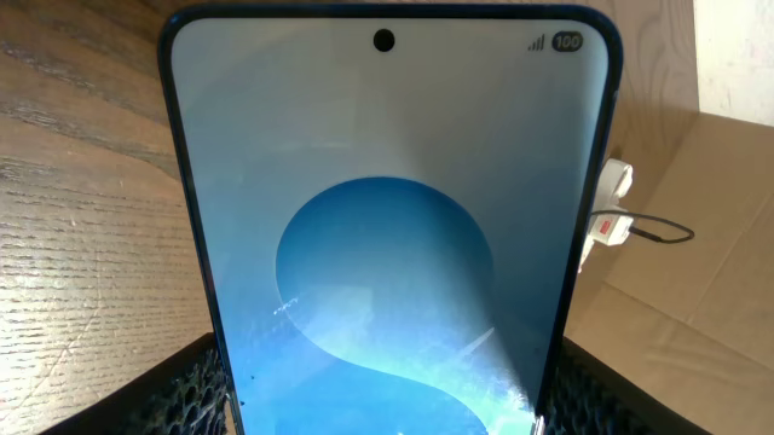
- Could you work out the full three-part move from my fingertips to the phone seen at (391, 127)?
- Right 0.0 in; up 2.2 in; back 0.2 in
